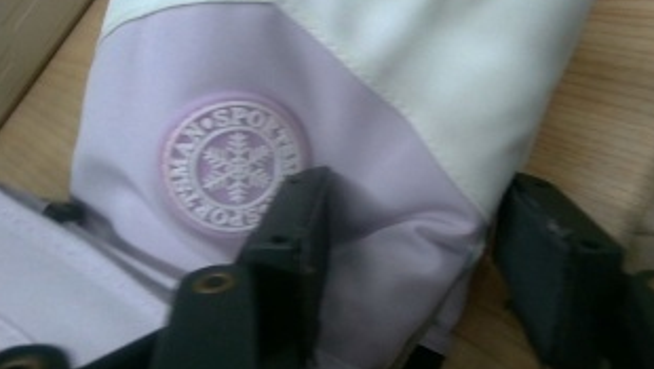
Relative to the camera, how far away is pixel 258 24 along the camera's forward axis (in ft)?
0.316

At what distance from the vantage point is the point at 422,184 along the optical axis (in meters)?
0.091

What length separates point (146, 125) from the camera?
0.340 ft

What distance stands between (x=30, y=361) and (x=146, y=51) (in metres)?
0.065

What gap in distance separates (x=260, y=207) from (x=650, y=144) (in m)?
0.095

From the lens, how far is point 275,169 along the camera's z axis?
99mm

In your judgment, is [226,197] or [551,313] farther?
[226,197]

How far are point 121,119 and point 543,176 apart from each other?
0.339 ft

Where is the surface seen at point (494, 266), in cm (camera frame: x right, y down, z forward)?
(3.6, 1.7, 9.4)

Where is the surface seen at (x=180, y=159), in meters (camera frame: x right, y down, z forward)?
(-0.031, -0.005, 0.101)

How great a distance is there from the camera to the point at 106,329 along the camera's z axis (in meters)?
0.095

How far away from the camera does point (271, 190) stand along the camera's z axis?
0.099 meters

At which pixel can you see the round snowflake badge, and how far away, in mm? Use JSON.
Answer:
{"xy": [233, 163], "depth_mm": 100}

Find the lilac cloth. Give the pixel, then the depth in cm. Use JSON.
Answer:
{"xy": [397, 209], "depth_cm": 9.4}

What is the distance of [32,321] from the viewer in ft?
0.320

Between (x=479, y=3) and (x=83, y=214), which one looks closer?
(x=479, y=3)

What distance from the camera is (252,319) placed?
62 millimetres

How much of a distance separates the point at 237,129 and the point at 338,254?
0.111 feet

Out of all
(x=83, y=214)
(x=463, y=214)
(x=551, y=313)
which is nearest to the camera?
(x=551, y=313)
